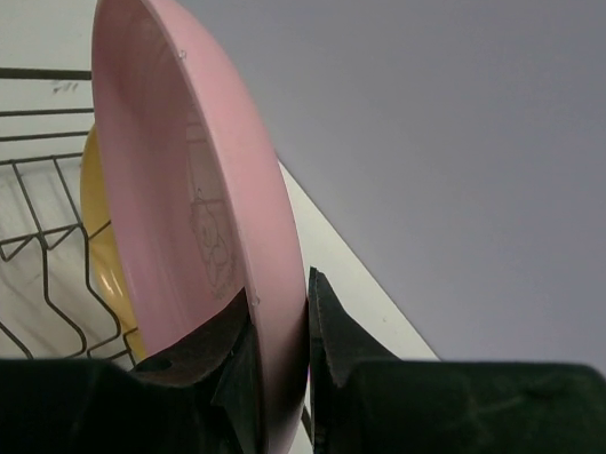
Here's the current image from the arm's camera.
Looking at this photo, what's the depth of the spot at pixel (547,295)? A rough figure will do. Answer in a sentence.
It's about 21 inches away.
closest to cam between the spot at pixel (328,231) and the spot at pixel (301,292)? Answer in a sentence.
The spot at pixel (301,292) is in front.
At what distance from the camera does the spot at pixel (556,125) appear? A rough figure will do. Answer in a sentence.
Its depth is about 17 inches.
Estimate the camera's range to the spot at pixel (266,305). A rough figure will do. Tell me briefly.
About 4 inches.
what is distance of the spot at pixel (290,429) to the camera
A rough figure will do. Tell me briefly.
Close to 5 inches.
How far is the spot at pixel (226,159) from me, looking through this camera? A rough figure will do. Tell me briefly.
Somewhere near 4 inches.
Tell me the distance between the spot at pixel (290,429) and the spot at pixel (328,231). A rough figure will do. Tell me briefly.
Around 19 inches.
